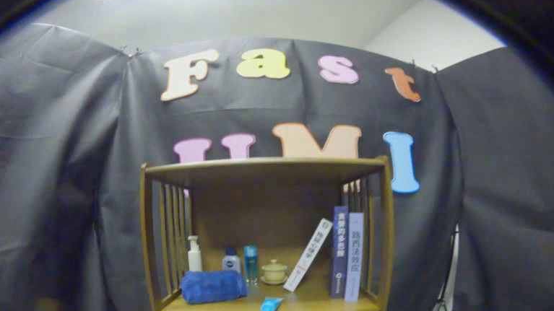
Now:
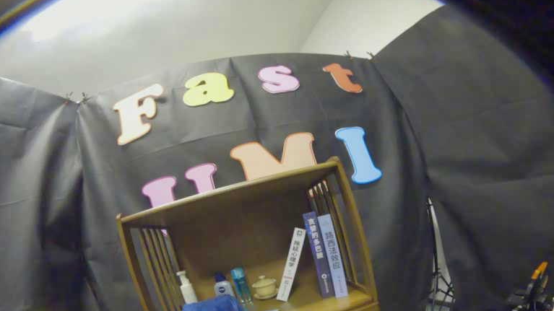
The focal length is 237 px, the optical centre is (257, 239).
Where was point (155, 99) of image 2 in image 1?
[208, 63]
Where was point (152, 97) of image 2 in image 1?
[205, 60]
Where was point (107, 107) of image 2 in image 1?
[158, 64]
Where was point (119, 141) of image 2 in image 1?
[163, 96]
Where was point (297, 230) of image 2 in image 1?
[323, 221]
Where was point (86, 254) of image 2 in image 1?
[100, 199]
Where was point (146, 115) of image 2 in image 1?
[195, 77]
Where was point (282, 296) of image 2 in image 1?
[290, 286]
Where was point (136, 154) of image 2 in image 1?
[177, 112]
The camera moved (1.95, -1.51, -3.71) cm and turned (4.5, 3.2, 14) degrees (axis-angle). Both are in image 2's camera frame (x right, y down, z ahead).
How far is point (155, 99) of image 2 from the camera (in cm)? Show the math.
In image 1: (208, 63)
Lens distortion: too large to triangulate
Depth by eye ≈ 82.3 cm
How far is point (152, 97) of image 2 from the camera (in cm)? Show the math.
In image 1: (205, 60)
Lens distortion: too large to triangulate
Depth by eye ≈ 81.8 cm
